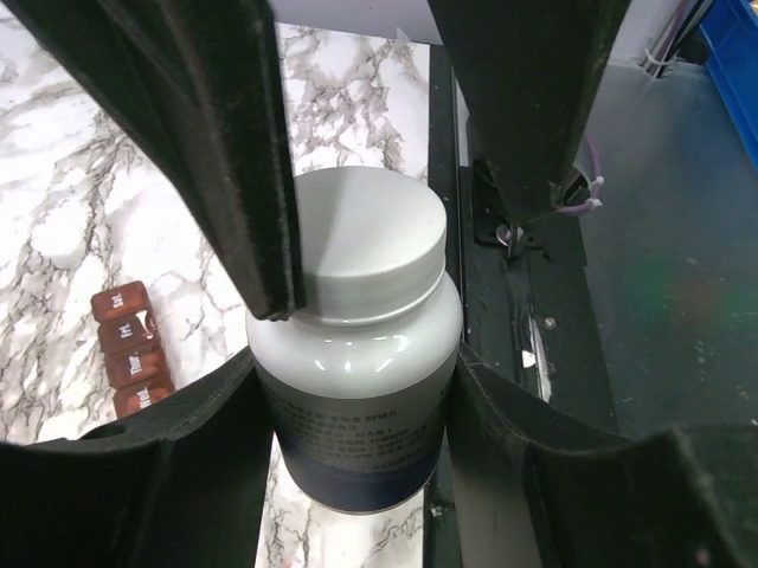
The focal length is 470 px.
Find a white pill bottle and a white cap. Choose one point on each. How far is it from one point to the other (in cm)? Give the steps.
White pill bottle: at (357, 369), depth ≈ 9.0 cm
White cap: at (372, 221), depth ≈ 8.9 cm
Difference in the image plane ≈ 2.9 cm
Depth difference = 9.0 − 8.9 = 0.1 cm
Total distance = √(difference in the image plane² + depth difference²) = √(2.9² + 0.1²) = 2.9 cm
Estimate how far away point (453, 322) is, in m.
0.101
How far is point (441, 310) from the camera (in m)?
0.097
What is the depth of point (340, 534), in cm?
31.2
